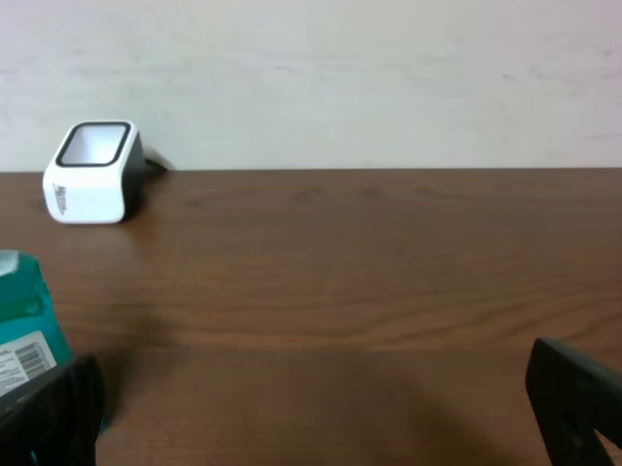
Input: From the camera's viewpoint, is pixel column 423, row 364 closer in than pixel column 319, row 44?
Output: yes
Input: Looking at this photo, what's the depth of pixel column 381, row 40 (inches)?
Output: 20.3 inches
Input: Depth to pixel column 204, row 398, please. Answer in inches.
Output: 11.0 inches
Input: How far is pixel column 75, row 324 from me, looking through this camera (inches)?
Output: 13.2 inches
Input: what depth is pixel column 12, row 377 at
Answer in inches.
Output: 7.9 inches
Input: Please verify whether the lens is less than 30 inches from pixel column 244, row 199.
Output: yes
